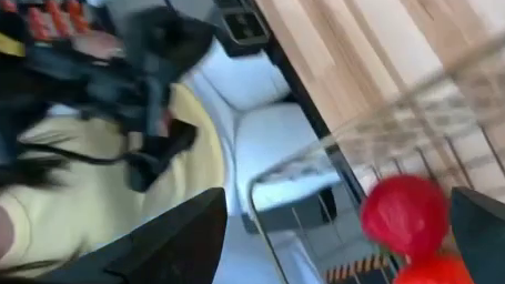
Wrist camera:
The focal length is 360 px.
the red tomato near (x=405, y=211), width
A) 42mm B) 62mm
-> B
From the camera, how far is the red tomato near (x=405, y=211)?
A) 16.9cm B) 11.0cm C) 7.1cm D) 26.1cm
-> D
